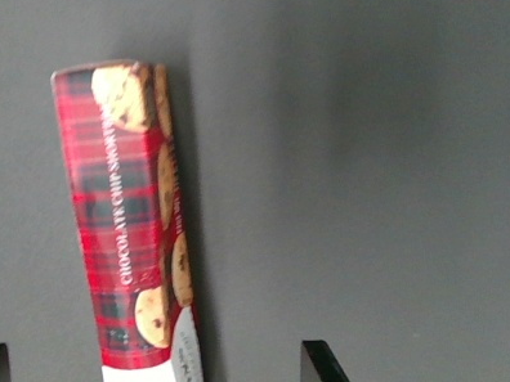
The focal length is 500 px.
camera depth of the red cookie box located at [137, 254]: 23.4 cm
end effector lateral offset to the red cookie box located at [137, 254]: left 1.1 cm
